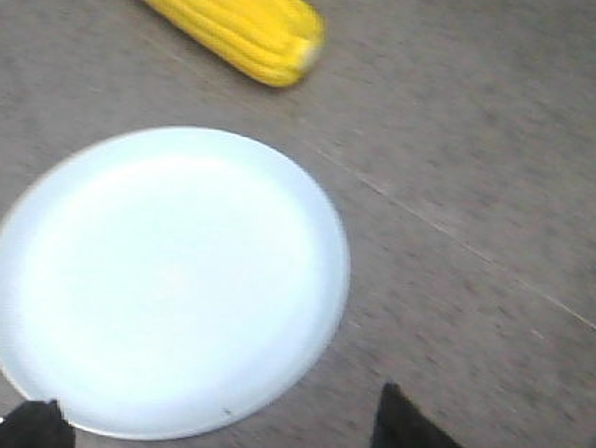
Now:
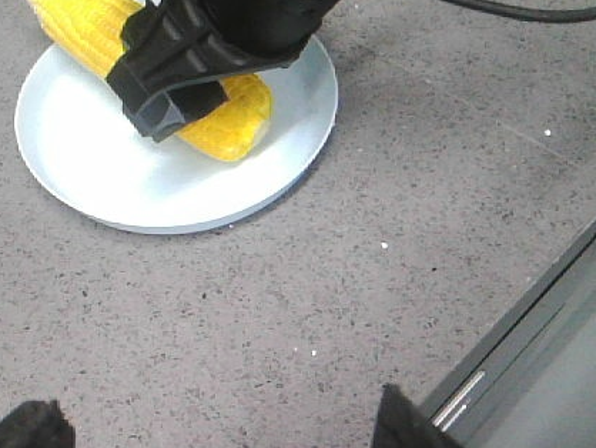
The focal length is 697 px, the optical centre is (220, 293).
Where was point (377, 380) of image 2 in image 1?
out of view
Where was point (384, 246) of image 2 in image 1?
hidden
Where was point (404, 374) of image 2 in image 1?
out of view
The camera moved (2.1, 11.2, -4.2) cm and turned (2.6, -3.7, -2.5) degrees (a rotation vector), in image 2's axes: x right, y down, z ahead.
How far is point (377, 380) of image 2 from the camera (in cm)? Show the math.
In image 1: out of view, so can't triangulate
Depth by eye ≈ 31.9 cm
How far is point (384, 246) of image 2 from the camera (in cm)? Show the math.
In image 1: hidden, so can't triangulate
Depth by eye ≈ 35.6 cm
